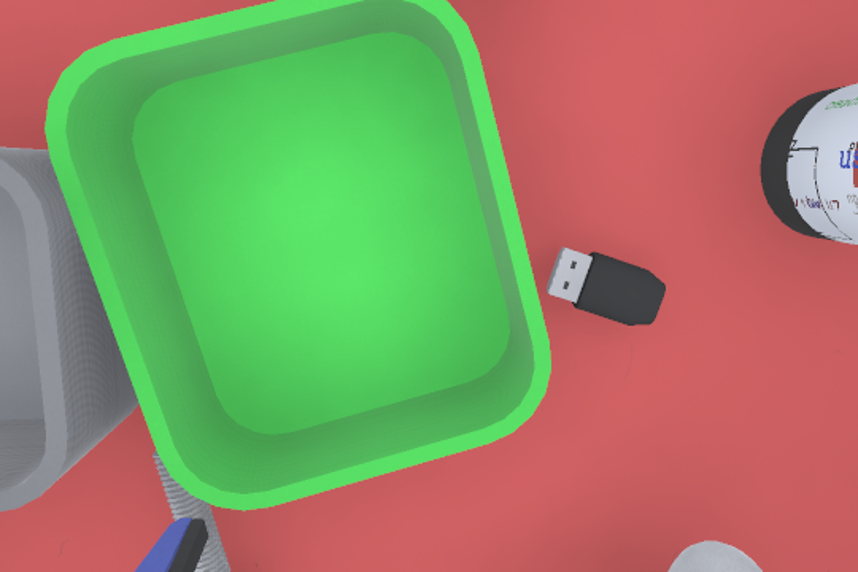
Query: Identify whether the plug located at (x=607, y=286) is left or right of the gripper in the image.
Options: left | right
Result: right
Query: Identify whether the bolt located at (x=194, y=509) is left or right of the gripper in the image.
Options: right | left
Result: left
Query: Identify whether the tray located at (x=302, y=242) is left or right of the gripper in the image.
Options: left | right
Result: left
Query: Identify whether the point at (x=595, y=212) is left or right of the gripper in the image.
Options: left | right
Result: right
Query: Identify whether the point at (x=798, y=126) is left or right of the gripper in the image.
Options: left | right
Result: right
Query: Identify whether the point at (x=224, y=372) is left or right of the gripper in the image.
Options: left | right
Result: left
